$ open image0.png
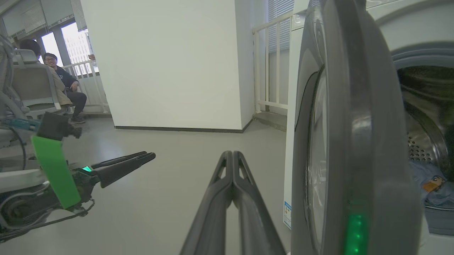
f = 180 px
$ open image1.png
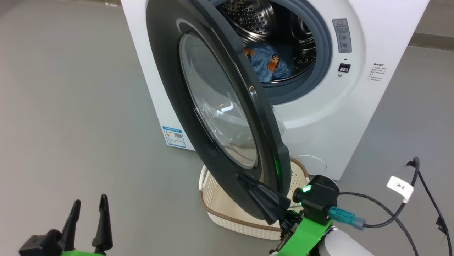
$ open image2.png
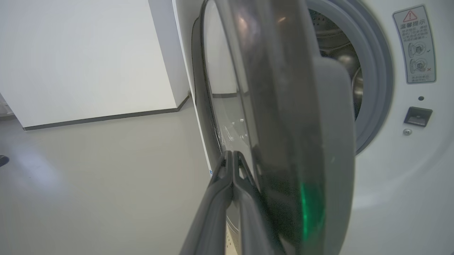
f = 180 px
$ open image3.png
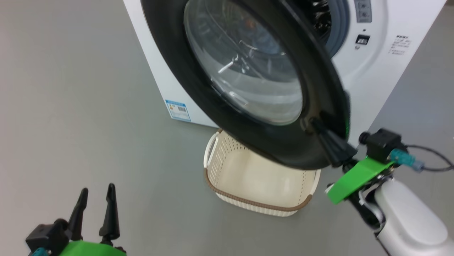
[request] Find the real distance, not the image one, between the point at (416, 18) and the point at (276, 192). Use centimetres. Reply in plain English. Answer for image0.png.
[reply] It comes to 80.1 cm.
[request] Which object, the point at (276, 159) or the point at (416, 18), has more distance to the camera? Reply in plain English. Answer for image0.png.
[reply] The point at (276, 159), by depth.
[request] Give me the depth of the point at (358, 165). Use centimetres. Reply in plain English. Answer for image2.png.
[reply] Its depth is about 26.2 cm.
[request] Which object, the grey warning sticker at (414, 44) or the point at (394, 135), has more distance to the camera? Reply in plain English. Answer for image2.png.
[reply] The point at (394, 135) is deeper.
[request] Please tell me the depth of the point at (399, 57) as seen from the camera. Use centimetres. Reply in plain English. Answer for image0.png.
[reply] Depth: 28.5 cm.
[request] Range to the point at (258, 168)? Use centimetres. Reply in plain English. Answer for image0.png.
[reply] I'd estimate 110.9 cm.
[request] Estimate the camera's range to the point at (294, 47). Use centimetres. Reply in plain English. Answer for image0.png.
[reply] Somewhere near 44.1 cm.
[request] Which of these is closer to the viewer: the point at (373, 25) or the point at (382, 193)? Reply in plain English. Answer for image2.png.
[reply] The point at (373, 25) sits closer.
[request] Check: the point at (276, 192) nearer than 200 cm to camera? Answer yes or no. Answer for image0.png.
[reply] Yes.
